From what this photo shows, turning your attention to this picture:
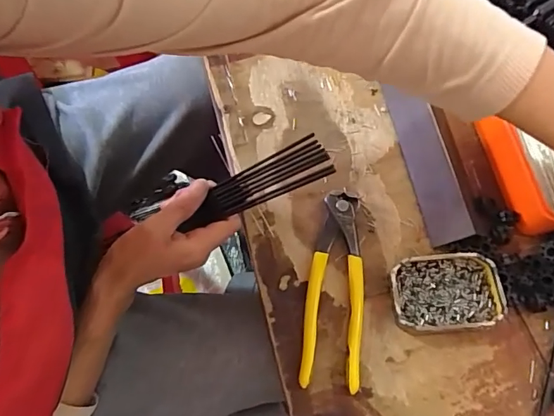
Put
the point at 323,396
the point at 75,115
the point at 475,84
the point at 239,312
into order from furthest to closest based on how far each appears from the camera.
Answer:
the point at 75,115
the point at 239,312
the point at 323,396
the point at 475,84

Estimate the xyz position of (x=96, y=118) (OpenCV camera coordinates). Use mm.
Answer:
(-212, -104, 531)

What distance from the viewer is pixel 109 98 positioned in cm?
53.2

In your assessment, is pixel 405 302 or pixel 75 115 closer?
pixel 405 302

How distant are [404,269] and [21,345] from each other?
0.964 feet

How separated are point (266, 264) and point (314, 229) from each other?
0.06 m

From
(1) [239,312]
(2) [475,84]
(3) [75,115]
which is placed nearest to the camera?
(2) [475,84]

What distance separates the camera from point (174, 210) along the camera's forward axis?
1.276 ft

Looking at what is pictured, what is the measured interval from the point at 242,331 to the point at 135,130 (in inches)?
10.71

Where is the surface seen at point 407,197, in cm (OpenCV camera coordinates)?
(12.2, -1.0, 42.1)

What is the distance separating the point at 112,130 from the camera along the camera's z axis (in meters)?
0.53

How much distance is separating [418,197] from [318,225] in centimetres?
9.6

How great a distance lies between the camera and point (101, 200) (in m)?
0.57

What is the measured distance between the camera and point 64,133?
53.9 cm

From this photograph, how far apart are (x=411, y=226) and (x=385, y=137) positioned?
93 mm

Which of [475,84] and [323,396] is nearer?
[475,84]

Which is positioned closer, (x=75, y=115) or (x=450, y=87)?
(x=450, y=87)

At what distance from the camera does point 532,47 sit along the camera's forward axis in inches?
10.86

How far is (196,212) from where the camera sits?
15.73 inches

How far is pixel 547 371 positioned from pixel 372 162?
22.7 centimetres

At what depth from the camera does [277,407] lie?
18.46 inches

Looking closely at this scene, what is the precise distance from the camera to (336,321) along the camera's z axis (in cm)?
38.0

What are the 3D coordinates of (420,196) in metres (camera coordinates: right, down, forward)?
(0.133, -0.010, 0.418)
